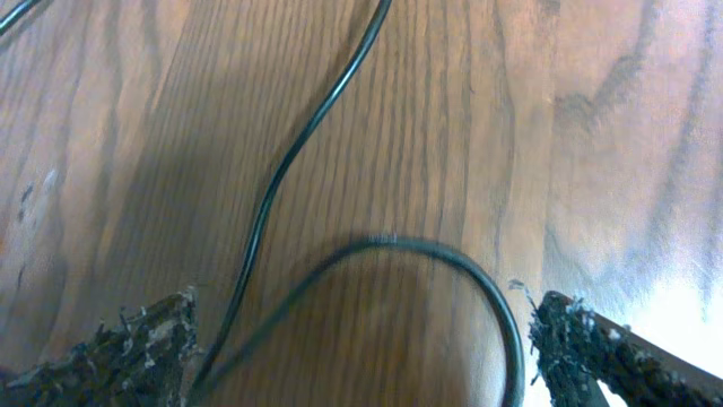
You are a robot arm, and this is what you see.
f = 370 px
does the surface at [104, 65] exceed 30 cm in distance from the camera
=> no
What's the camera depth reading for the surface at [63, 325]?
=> 16.0 cm
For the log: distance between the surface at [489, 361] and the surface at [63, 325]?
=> 18.0 cm
